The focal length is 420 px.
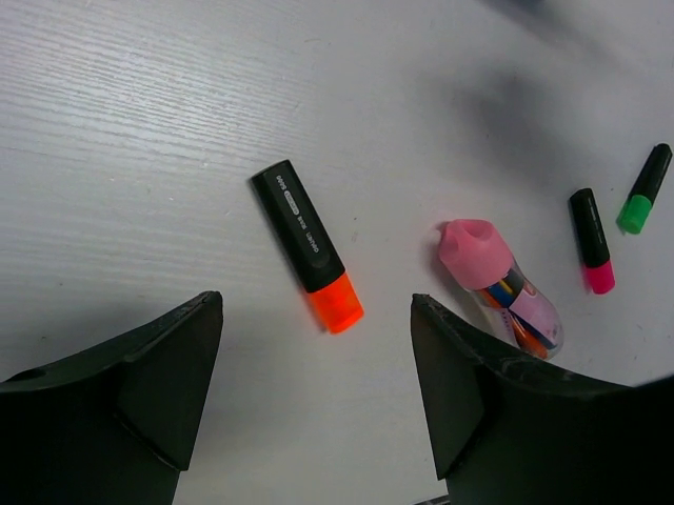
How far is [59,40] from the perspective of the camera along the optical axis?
17.5cm

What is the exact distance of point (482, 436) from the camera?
0.263ft

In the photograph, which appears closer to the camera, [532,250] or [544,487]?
[544,487]

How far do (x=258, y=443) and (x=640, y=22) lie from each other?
0.51m

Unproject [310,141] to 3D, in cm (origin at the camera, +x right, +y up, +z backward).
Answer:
(-1.1, 6.6, -23.9)

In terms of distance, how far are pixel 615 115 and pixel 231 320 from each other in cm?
40.9

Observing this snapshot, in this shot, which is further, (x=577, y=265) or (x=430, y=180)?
(x=577, y=265)

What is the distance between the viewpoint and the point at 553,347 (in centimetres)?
31.2

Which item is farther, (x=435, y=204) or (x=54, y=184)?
(x=435, y=204)

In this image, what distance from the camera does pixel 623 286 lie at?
0.45m

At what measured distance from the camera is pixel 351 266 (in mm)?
264

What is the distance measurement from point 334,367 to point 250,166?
13.6cm

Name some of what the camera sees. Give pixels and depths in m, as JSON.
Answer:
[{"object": "white counter", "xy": [157, 125], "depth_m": 0.198}, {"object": "short black orange-ended marker", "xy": [305, 241], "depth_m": 0.230}]

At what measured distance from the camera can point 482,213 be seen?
1.045ft

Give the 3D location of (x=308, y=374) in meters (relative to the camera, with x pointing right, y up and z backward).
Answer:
(-0.013, -0.073, -0.258)

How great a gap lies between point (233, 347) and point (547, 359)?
0.24 meters

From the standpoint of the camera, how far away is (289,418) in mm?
255

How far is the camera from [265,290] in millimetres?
237
